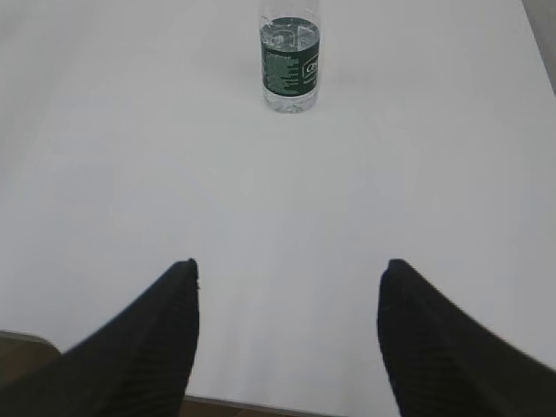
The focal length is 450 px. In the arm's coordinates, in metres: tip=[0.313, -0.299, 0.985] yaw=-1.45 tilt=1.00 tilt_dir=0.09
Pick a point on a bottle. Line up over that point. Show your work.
Bottle: at (289, 51)
Where the gripper would land: (266, 395)
Error right in the picture ~ 0.016 m
Error up in the picture ~ 0.287 m
Picture right, in the arm's axes = (cos(yaw), sin(yaw)) = (cos(-1.45), sin(-1.45)) = (0.121, -0.993)
Picture up, in the arm's axes = (-sin(yaw), cos(yaw)) = (0.993, 0.121)
Move = error right * picture right + error up * picture up = 0.016 * (0.121, -0.993) + 0.287 * (0.993, 0.121) = (0.287, 0.019) m
Target = tip + move = (0.313, -0.299) + (0.287, 0.019) = (0.600, -0.280) m
Distance to move = sqrt(0.287**2 + 0.019**2) = 0.288 m
Lined up to begin with (within 0.02 m)? 0.288 >= 0.02, so no
